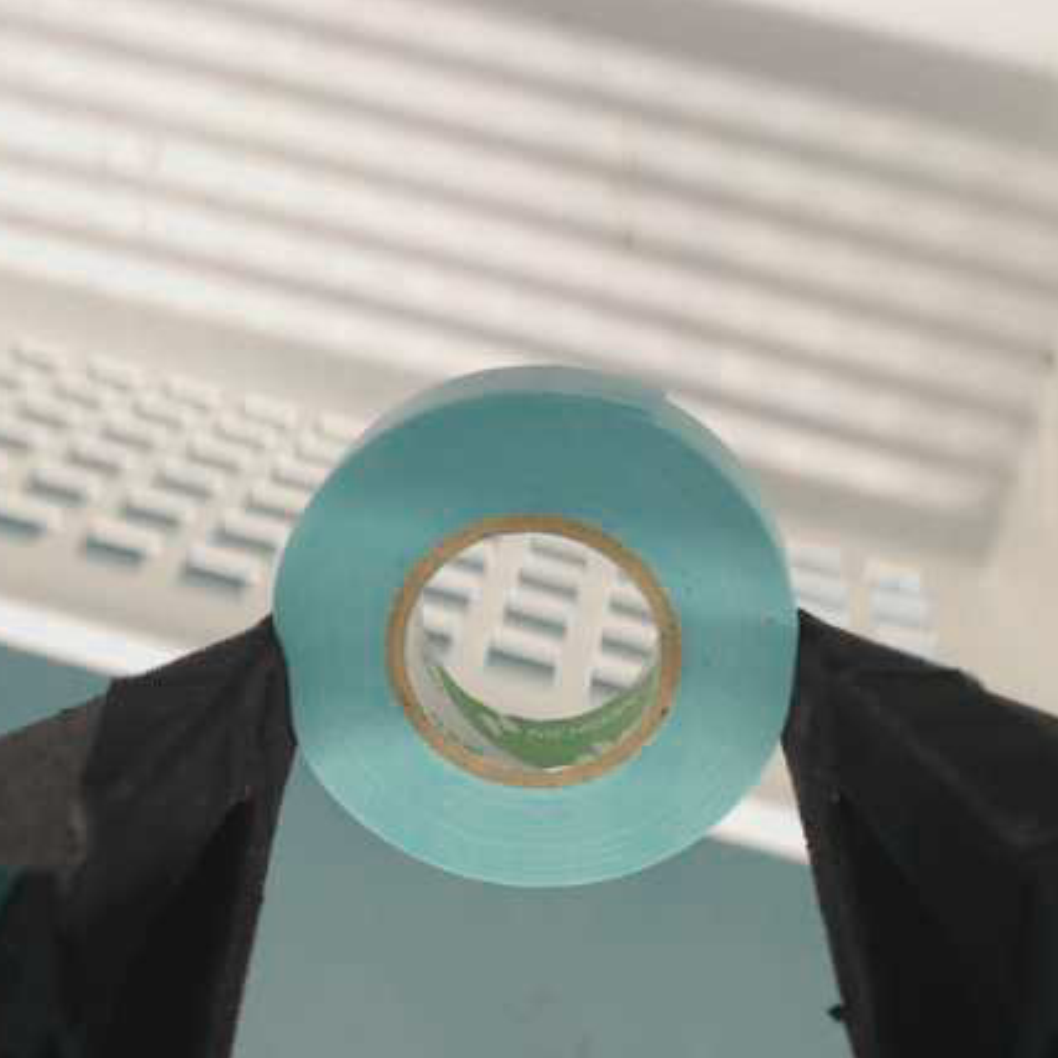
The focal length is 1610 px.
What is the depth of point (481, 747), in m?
0.16
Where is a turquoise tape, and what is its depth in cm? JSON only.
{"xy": [536, 464], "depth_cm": 14.9}
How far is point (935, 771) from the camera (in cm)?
11.1
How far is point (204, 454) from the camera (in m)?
0.30
